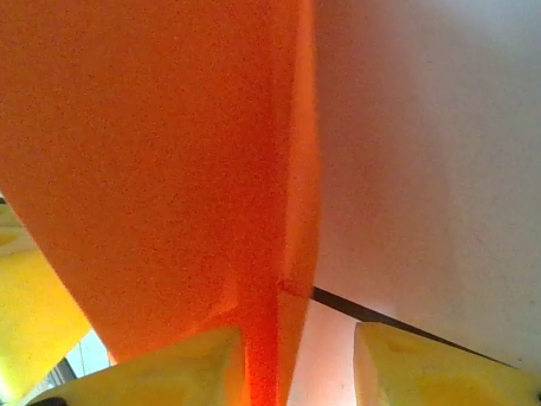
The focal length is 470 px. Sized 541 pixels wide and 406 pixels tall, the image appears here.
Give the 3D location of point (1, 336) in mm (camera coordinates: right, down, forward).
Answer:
(-56, 28, 101)

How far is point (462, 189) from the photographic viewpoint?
0.080 m

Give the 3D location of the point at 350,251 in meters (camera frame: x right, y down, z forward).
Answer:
(0.018, 0.011, 0.107)

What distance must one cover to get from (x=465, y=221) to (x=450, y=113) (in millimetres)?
19

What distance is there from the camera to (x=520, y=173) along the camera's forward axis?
7.1cm

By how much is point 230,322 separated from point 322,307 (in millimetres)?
24

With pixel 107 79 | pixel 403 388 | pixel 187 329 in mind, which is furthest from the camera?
pixel 187 329

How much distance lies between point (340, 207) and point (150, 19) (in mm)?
57

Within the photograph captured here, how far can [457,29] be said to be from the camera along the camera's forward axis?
0.244ft

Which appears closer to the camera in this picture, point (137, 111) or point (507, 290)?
point (507, 290)

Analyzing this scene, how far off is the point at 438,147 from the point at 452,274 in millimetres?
23

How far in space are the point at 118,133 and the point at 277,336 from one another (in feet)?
0.220

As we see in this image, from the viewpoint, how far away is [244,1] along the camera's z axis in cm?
9.8

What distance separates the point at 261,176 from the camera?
4.40 inches

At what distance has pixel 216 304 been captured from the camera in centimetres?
11.7

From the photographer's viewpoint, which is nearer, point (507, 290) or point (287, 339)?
point (507, 290)

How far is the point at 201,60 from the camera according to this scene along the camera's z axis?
9.9 cm

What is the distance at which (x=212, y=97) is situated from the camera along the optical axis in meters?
0.102

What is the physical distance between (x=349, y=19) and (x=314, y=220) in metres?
0.048

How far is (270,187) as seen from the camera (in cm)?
11.3

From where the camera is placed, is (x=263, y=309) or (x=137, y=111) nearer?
(x=137, y=111)

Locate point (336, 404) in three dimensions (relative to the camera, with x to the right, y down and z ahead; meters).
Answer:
(0.017, 0.052, 0.123)

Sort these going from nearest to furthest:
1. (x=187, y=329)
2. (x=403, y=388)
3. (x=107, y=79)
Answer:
(x=403, y=388), (x=107, y=79), (x=187, y=329)
